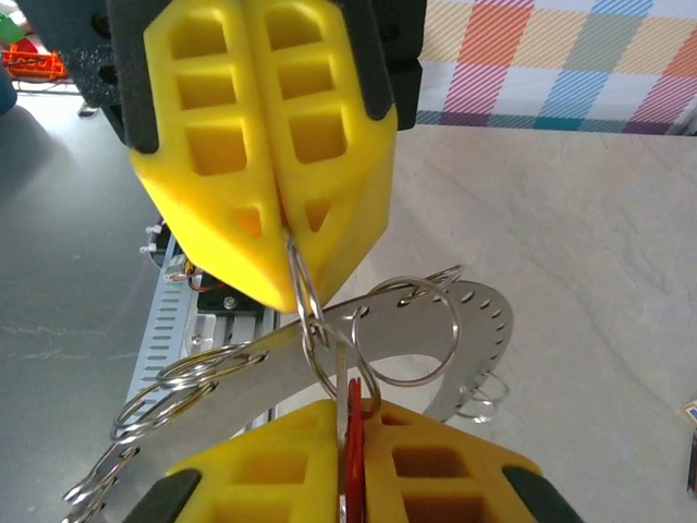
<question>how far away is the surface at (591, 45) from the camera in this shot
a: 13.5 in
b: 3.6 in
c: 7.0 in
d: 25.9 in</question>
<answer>d: 25.9 in</answer>
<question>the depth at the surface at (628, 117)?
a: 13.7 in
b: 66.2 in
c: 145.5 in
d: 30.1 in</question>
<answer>d: 30.1 in</answer>
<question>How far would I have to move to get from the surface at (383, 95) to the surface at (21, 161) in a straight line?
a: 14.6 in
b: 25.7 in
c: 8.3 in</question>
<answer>b: 25.7 in</answer>
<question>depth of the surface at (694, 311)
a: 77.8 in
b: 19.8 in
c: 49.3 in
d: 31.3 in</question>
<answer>b: 19.8 in</answer>
